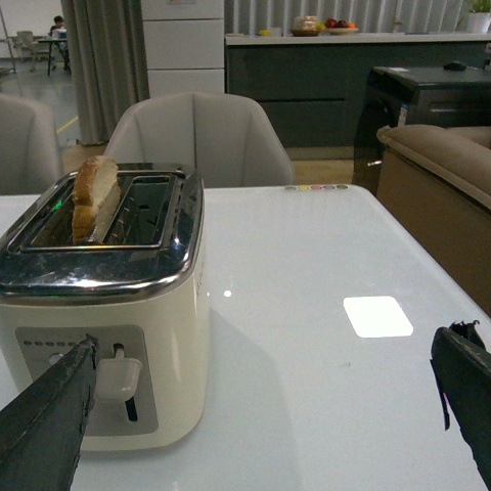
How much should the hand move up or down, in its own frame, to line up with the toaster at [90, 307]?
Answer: Down: 83 mm.
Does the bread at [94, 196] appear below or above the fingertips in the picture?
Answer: Above.
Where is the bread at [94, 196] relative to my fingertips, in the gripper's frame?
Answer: Left: 106 mm, then down: 58 mm, then forward: 232 mm.
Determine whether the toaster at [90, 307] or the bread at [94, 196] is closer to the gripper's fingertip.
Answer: The toaster.
